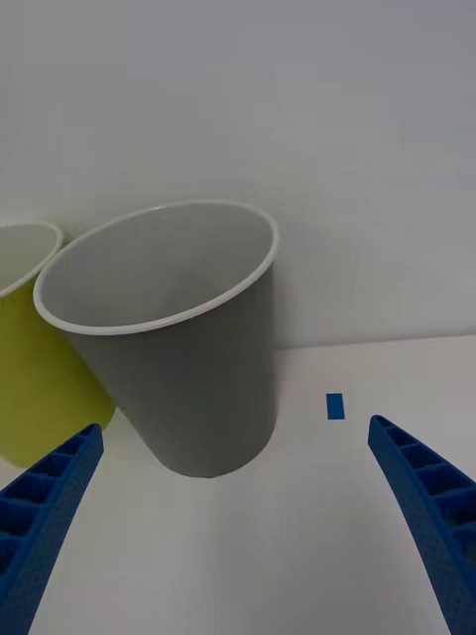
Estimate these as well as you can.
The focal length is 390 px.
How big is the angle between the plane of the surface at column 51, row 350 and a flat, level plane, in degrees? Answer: approximately 83°
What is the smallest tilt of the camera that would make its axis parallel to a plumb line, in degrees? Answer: approximately 53°
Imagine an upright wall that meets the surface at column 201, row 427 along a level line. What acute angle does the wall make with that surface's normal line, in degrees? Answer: approximately 85°
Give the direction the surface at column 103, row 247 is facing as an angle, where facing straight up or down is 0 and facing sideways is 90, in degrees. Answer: approximately 76°
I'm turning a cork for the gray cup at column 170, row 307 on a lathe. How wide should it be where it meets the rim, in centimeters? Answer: approximately 19 cm
